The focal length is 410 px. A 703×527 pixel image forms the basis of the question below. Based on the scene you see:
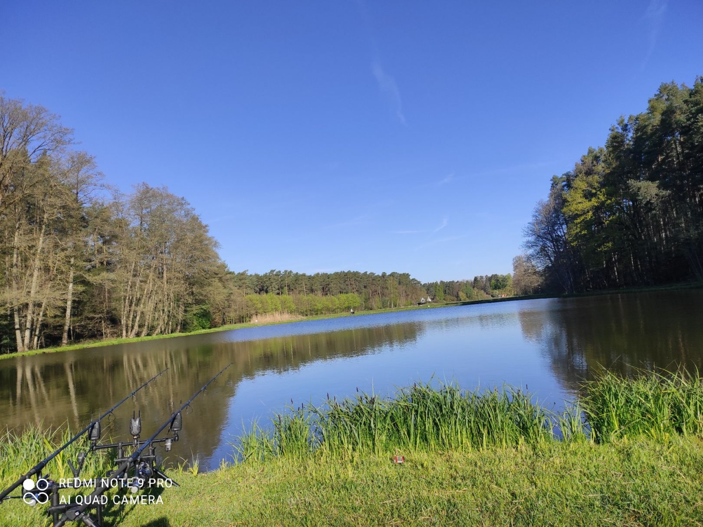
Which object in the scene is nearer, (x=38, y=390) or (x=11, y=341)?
(x=38, y=390)

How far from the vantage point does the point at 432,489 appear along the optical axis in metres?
3.57

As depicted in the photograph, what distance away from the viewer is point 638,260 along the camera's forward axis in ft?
123

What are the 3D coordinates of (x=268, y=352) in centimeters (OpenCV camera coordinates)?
(-415, 449, 2061)

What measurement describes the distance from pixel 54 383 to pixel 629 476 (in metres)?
17.1

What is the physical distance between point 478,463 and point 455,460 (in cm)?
28

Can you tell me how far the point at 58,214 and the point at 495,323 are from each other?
2954cm

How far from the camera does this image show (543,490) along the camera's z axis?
3.31m

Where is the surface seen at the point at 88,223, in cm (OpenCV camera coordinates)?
(-2084, -317, 3256)

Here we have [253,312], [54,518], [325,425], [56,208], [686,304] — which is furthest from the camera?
[253,312]

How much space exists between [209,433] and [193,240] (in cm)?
3511

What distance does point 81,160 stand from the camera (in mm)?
28812

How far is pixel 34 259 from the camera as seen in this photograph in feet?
88.2

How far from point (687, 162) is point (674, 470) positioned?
35022 millimetres

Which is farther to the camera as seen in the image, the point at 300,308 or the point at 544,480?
the point at 300,308

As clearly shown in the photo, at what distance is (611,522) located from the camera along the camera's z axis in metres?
2.74

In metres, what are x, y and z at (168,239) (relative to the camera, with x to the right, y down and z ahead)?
(-16.85, -2.19, 37.72)

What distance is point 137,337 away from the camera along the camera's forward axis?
35.9 metres

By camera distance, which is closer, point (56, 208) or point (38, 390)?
point (38, 390)

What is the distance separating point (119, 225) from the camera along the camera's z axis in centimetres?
3428

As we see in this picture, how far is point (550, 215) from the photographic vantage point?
50781mm

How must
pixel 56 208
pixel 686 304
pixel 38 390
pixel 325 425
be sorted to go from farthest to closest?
pixel 56 208
pixel 686 304
pixel 38 390
pixel 325 425

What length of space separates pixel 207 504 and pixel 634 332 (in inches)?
566
